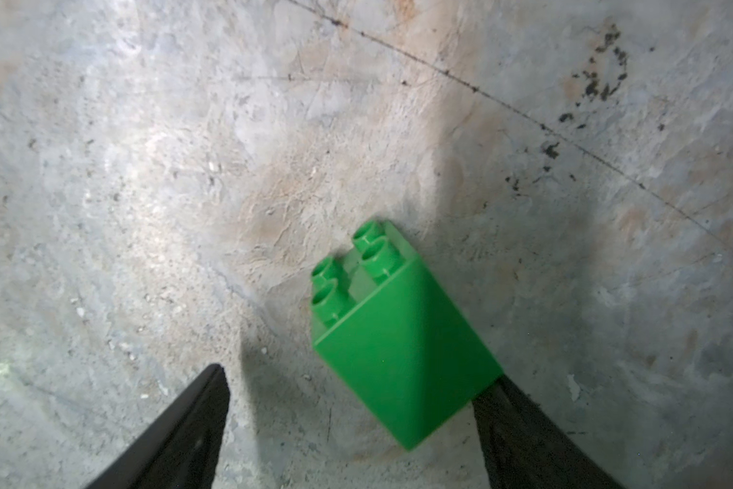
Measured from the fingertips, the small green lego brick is 3 cm away.
